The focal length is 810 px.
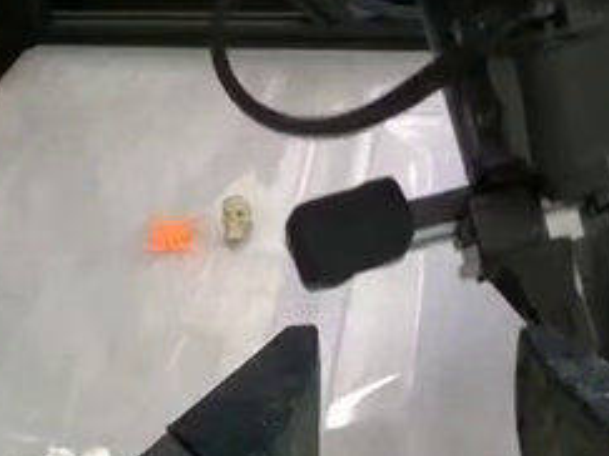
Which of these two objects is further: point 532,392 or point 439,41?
point 439,41

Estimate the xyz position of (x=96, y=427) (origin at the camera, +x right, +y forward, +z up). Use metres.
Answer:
(-0.081, 0.324, -0.078)

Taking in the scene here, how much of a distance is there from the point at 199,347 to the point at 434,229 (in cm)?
12.7

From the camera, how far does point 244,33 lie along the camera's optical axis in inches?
21.96

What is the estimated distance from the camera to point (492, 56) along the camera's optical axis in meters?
0.255

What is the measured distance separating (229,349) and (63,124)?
0.726 ft

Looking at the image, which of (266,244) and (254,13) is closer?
(266,244)

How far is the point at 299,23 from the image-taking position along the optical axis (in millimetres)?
551

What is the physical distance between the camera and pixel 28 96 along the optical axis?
1.751 ft

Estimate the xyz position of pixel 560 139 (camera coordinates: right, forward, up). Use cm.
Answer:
(7.8, 24.5, 2.7)

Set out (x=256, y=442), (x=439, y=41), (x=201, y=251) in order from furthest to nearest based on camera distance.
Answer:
(x=201, y=251) → (x=439, y=41) → (x=256, y=442)

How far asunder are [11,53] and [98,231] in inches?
8.57

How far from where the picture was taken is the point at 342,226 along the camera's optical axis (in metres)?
0.254

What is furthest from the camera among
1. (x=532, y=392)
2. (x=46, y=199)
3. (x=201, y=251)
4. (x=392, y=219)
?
(x=46, y=199)

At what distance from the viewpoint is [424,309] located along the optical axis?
1.175 ft

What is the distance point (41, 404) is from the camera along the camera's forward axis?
13.17 inches

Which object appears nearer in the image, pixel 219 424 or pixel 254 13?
pixel 219 424

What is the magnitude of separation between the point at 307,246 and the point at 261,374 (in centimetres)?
16.5

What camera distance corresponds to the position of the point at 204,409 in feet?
0.265

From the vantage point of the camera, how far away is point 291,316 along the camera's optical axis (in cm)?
36.2

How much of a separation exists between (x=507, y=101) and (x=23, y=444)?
221mm

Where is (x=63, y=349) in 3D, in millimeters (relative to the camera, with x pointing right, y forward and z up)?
(-102, 357, -52)
